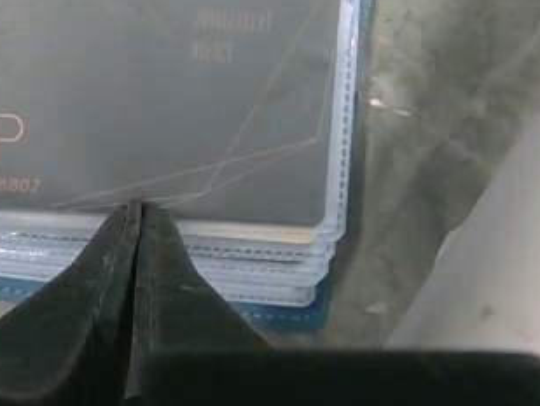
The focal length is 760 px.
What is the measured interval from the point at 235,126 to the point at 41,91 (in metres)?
0.039

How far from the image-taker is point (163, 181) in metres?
0.150

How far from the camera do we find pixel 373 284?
0.609 feet

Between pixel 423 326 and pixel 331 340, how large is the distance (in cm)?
5.9

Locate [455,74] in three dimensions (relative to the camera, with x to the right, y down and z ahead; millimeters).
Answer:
(40, -29, 171)

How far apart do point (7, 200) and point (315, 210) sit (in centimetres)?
6.2

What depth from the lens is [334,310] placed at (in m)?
0.187

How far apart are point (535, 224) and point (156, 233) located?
2.31 inches

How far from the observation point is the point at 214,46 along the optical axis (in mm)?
146

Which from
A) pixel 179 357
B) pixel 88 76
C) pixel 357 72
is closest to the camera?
pixel 179 357

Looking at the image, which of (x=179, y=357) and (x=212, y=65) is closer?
(x=179, y=357)

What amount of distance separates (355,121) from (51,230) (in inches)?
2.81

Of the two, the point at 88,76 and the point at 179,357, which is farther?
the point at 88,76

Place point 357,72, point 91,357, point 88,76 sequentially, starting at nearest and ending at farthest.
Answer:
point 91,357, point 88,76, point 357,72

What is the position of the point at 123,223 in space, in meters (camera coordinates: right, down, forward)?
(-0.025, 0.003, 0.130)

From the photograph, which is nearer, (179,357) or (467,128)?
(179,357)

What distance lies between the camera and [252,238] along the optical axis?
0.156 meters

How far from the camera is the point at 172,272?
0.105m

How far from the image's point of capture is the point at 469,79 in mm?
172

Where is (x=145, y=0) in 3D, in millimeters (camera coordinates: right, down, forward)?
(-24, -39, 143)

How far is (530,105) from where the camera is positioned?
175 mm

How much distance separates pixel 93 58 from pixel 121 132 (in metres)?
0.015

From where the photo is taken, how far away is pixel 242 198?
6.02 inches
